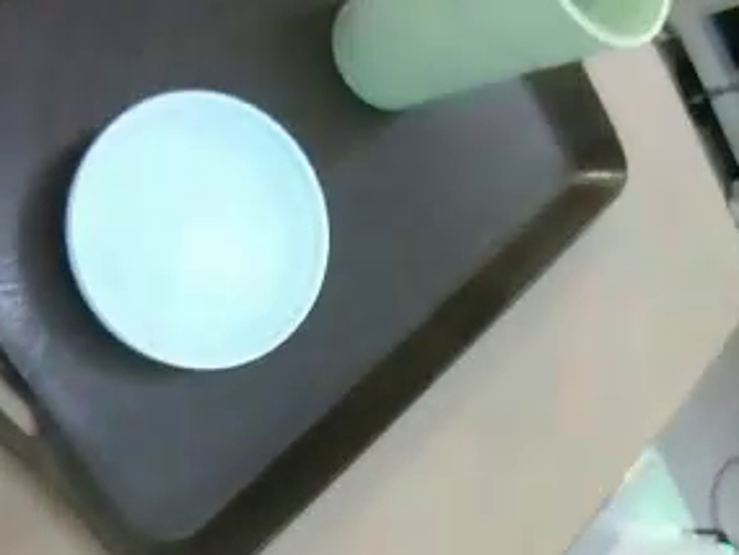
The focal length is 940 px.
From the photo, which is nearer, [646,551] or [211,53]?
[211,53]

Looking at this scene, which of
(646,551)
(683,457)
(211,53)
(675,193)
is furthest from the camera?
(683,457)

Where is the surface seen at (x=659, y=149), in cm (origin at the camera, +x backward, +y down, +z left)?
(-64.1, -9.3, -20.4)

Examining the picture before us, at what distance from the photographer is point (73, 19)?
16.03 inches

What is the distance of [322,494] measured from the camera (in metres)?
0.461

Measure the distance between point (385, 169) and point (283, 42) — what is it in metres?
0.085

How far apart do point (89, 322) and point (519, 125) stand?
28.6 cm

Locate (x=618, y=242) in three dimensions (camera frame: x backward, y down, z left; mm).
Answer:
(-604, -24, -163)

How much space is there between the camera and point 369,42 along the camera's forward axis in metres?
0.453

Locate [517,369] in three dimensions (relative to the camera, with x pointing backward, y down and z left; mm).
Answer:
(-542, 53, -86)

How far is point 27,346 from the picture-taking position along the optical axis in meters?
0.381

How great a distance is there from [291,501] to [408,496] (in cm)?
8.7

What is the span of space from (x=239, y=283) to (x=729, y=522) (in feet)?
6.709

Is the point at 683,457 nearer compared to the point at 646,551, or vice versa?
the point at 646,551

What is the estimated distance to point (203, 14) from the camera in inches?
17.46

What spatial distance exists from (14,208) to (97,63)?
78 mm

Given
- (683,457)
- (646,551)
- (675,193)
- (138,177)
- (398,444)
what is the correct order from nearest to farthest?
(138,177) → (398,444) → (675,193) → (646,551) → (683,457)

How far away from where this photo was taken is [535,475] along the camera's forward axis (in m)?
0.543

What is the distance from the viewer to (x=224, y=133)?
1.258 ft

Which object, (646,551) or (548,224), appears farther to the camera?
(646,551)

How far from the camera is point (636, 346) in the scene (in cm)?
60.6

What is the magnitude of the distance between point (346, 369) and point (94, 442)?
0.442 feet

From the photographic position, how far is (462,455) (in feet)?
1.684
